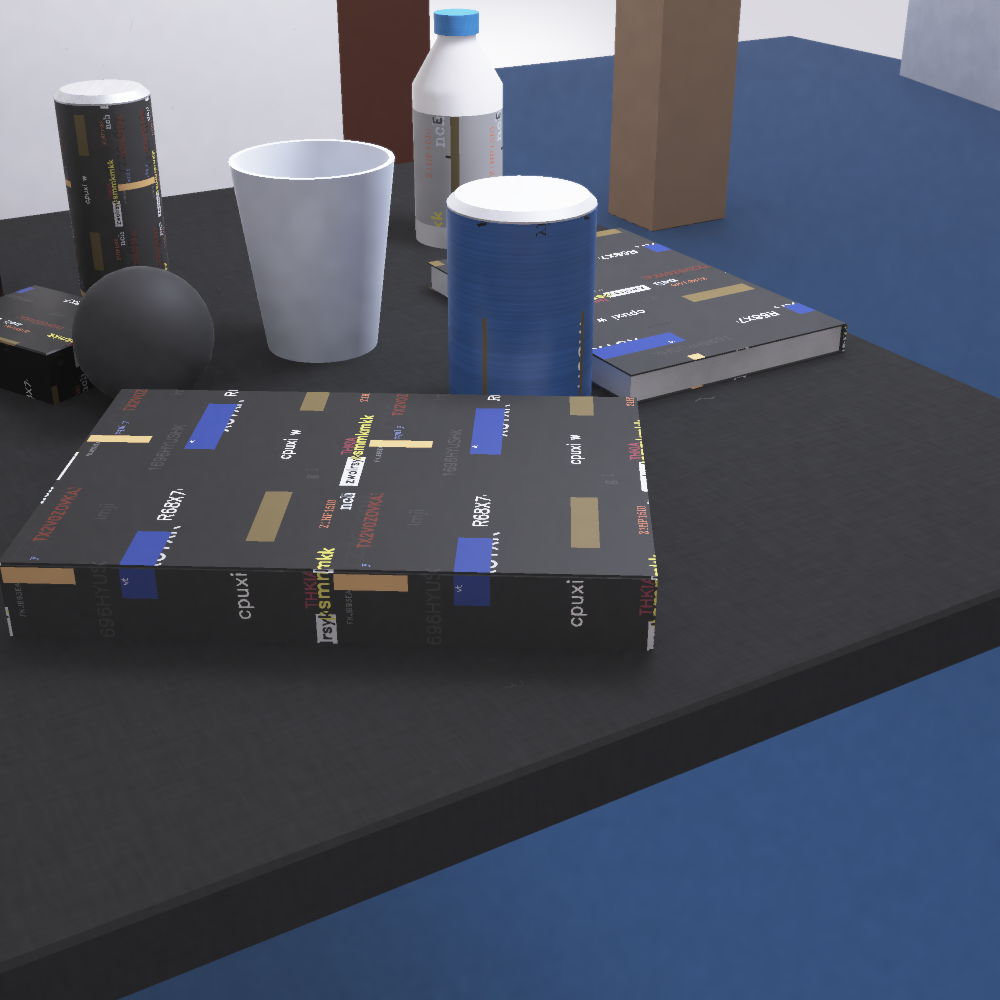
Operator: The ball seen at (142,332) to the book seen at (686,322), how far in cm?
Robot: 29.9 cm
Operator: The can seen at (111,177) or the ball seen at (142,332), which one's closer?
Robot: the ball
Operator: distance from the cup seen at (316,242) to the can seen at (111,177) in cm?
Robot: 14.0 cm
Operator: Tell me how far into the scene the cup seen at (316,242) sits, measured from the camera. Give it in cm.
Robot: 74.8 cm
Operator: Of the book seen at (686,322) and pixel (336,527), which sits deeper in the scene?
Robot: the book seen at (686,322)
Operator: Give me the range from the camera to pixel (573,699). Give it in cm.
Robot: 50.3 cm
